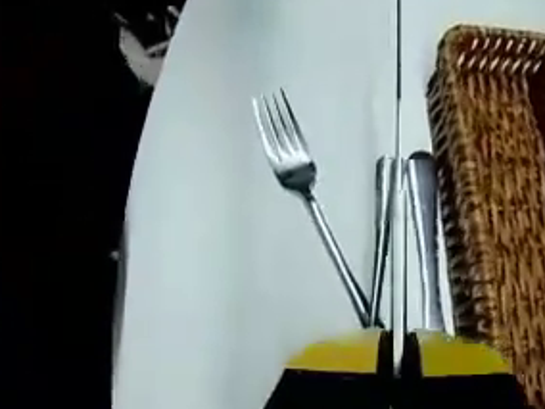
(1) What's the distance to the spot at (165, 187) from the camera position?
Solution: 27.3cm
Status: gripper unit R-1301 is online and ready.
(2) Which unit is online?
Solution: R-1301
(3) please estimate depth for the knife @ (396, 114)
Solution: 26.8cm
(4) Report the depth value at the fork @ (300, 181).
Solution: 25.7cm
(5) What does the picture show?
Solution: A fork and other metal utensils lie on a white tabletop beside a brown wicker basket, with a black and yellow gripper at the bottom edge.
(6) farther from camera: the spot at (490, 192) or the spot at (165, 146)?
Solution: the spot at (165, 146)
